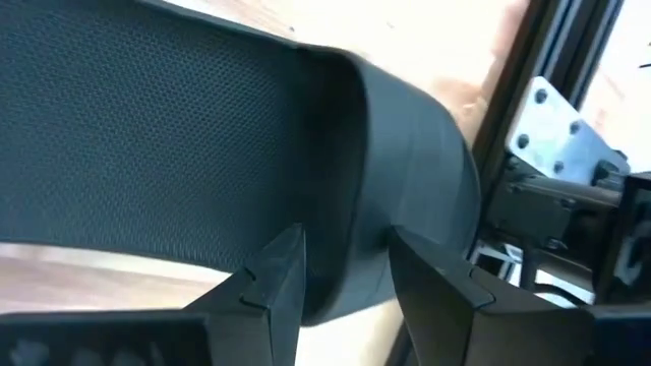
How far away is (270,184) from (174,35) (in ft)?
0.218

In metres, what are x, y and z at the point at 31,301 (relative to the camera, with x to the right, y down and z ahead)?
(-0.120, 0.049, 0.134)

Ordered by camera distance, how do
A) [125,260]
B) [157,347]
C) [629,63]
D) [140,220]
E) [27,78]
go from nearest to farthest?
[157,347] < [27,78] < [140,220] < [125,260] < [629,63]

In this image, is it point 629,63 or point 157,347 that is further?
point 629,63

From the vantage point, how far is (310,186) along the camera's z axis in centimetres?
14.3

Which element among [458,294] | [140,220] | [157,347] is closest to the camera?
[157,347]

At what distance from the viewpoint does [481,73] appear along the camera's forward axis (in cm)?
23.4

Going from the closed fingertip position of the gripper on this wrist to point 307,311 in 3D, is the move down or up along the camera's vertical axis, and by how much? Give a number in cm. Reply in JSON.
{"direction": "down", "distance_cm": 2.6}

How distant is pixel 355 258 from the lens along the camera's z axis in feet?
0.357

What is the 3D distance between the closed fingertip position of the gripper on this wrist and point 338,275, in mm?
14

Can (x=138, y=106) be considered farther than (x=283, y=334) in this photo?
Yes

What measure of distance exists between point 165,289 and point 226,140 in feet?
0.273

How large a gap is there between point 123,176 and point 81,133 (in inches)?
0.75

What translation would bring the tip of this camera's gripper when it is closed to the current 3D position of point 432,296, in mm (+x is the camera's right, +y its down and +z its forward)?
(13, 7, -37)

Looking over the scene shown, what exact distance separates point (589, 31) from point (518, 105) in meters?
0.099

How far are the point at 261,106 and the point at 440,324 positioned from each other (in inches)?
4.01

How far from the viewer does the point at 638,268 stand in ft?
0.457

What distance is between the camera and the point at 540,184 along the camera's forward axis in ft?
0.588

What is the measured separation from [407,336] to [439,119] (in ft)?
0.601

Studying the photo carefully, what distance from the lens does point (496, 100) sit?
0.241 meters

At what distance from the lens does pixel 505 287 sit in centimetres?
6.4

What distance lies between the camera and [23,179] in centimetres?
10.7

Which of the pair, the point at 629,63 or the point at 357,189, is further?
the point at 629,63

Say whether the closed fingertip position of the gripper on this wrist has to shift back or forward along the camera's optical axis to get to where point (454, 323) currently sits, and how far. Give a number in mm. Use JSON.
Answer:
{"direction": "back", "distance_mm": 45}

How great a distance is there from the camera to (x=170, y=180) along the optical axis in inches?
4.98

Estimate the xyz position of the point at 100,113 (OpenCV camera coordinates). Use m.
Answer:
(-0.077, -0.024, 0.113)

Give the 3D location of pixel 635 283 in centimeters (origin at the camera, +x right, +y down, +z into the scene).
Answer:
(13.3, 4.3, 13.9)
